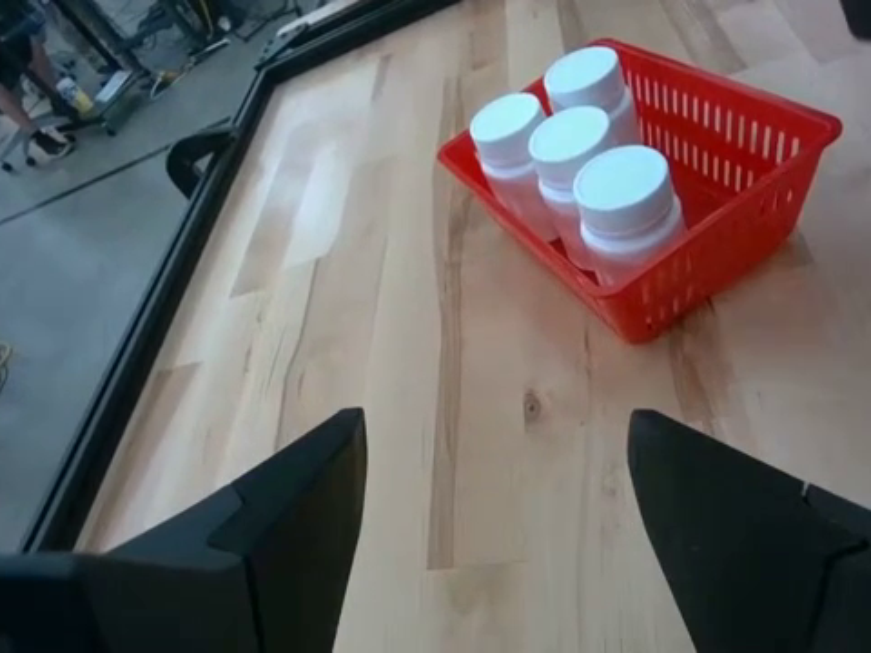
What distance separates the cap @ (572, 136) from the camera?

247 millimeters

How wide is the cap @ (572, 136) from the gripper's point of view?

38 millimeters

